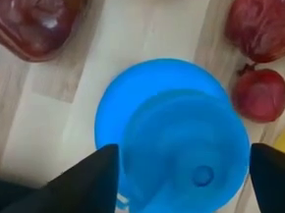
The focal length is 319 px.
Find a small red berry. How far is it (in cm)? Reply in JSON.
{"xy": [260, 93], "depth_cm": 26.2}
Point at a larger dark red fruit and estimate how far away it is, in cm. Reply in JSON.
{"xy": [282, 3], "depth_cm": 23.3}
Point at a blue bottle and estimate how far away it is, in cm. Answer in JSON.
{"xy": [173, 150], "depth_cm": 10.2}
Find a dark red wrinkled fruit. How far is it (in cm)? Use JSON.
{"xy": [31, 2], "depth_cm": 20.5}
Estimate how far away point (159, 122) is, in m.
0.10
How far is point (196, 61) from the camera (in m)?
0.29
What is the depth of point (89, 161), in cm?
8.9
